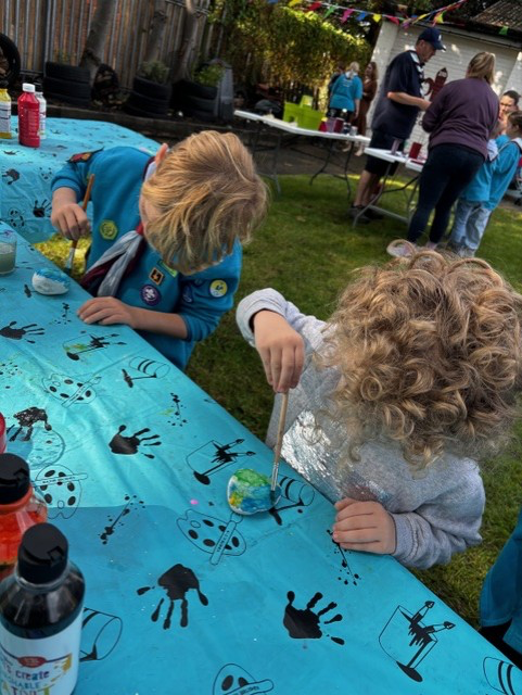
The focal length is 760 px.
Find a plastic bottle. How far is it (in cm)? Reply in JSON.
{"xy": [28, 117], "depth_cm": 179.4}
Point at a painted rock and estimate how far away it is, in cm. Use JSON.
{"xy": [251, 492], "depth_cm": 90.0}
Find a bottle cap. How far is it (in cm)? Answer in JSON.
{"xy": [42, 554], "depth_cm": 66.5}
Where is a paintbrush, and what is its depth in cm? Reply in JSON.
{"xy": [279, 444], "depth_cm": 92.5}
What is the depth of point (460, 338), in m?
0.861
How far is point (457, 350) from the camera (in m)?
0.866
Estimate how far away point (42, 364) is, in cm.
103.5
